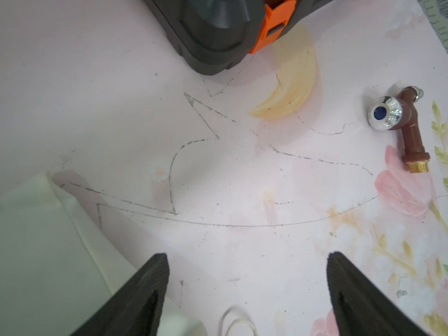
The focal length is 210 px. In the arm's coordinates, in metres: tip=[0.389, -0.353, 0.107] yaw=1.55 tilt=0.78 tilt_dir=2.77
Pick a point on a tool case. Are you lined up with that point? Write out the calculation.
Tool case: pixel (221, 12)
Spot straight below the gripper: (214, 236)
Gap right in the image ≈ -0.014 m (as if seen from straight overhead; perspective puts the point's pixel right of the landing spot)
Gap up in the image ≈ 0.140 m
Image right, in the arm's axes = (cos(yaw), sin(yaw)) = (cos(1.55), sin(1.55)) = (0.021, 1.000)
Image up, in the arm's axes = (-sin(yaw), cos(yaw)) = (-1.000, 0.021)
Move = gap right × image right + gap up × image up = -0.014 × (0.021, 1.000) + 0.140 × (-1.000, 0.021) = (-0.140, -0.011) m
New position = tip + move = (0.389, -0.353) + (-0.140, -0.011) = (0.249, -0.364) m
Distance to move = √((-0.140)² + (-0.011)²) = 0.140 m
Lined up (within 0.02 m)? 0.140 ≥ 0.02, so no
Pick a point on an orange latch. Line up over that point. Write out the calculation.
Orange latch: pixel (278, 16)
Spot straight below the gripper: (214, 236)
Gap right in the image ≈ 0.037 m
Gap up in the image ≈ 0.166 m
Image right, in the arm's axes = (cos(yaw), sin(yaw)) = (cos(1.55), sin(1.55)) = (0.021, 1.000)
Image up, in the arm's axes = (-sin(yaw), cos(yaw)) = (-1.000, 0.021)
Move = gap right × image right + gap up × image up = 0.037 × (0.021, 1.000) + 0.166 × (-1.000, 0.021) = (-0.165, 0.040) m
New position = tip + move = (0.389, -0.353) + (-0.165, 0.040) = (0.224, -0.313) m
Distance to move = √((-0.165)² + 0.040²) = 0.170 m
Lined up to begin with (within 0.02 m)? 0.170 ≥ 0.02, so no
